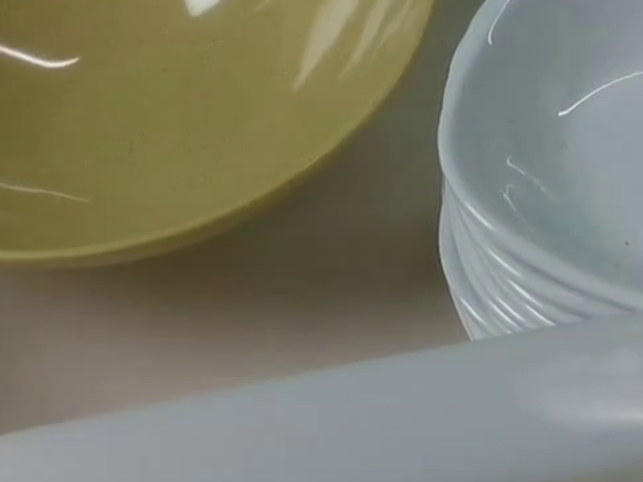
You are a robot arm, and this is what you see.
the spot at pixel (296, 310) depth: 15.8 inches
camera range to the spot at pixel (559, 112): 13.2 inches
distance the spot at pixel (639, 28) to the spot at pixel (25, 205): 8.3 inches
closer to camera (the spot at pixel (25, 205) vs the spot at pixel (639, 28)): The spot at pixel (639, 28)
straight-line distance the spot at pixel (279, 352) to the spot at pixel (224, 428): 6.7 inches
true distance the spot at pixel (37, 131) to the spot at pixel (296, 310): 4.8 inches
